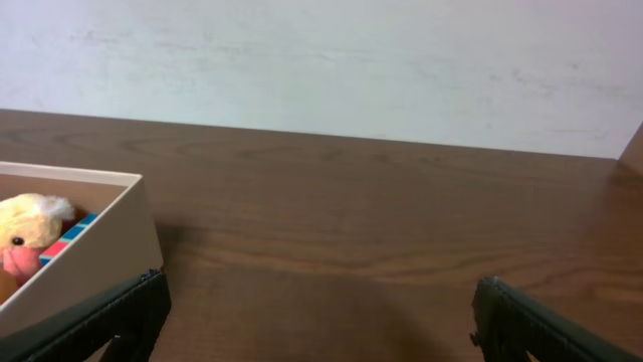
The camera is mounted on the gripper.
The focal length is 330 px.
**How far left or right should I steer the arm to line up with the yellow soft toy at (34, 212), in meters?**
Roughly 0.214 meters to the left for the yellow soft toy at (34, 212).

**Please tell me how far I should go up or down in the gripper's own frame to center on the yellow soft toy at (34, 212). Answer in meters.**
The TCP, moving up or down in the gripper frame to center on the yellow soft toy at (34, 212), needs to go 0.052 meters down.

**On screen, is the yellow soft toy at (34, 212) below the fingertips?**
No.

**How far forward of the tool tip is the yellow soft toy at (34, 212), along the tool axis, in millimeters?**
Roughly 137 millimeters ahead of the tips.

